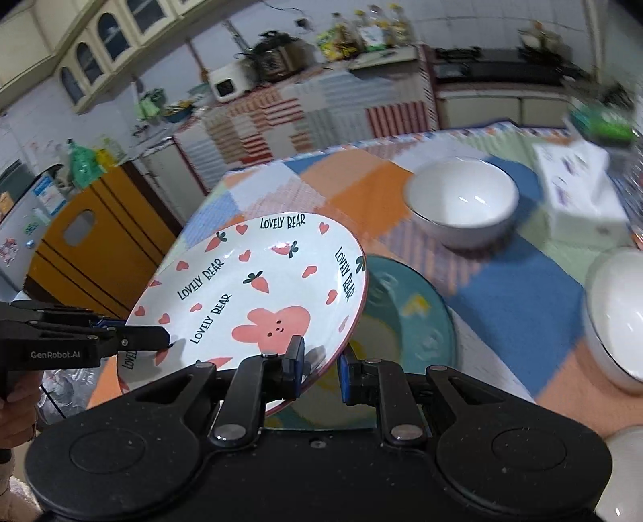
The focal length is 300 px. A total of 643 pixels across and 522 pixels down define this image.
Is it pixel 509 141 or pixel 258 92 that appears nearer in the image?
pixel 509 141

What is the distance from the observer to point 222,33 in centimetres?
123.5

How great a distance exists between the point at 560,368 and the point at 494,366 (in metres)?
0.06

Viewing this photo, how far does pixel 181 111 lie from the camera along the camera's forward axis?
1.53 metres

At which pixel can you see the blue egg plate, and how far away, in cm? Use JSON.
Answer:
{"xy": [418, 321], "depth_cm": 22.6}

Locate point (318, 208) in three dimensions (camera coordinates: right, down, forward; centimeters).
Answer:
(0.1, -10.3, 43.3)

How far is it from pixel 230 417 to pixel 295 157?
0.59m

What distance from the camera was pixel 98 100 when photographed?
1.60 metres

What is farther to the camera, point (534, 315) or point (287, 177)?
point (287, 177)

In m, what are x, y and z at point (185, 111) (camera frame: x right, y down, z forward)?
(-0.832, -1.052, 1.545)

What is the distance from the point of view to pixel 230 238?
0.25m

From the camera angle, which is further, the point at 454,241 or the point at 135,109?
the point at 135,109

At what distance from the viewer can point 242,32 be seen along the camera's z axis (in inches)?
48.29

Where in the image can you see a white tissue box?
(579,181)

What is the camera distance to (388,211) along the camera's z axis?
37.4 centimetres

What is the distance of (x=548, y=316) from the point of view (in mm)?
208

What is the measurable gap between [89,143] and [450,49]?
256.0 cm

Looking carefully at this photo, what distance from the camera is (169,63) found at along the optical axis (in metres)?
1.42

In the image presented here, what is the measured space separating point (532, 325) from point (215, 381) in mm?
255
